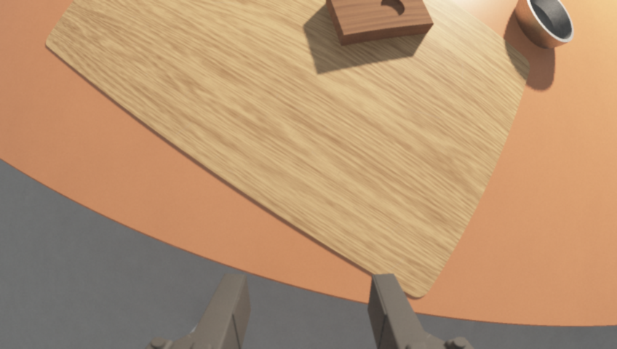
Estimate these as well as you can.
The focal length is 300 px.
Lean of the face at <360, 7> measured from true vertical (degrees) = 90
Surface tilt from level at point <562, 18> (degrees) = 84
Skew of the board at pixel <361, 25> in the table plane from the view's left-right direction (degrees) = 15
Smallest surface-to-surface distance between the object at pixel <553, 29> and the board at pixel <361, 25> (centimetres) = 11.3
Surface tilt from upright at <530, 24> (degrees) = 8
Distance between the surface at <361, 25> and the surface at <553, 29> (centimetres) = 23.1
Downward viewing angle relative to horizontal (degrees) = 86
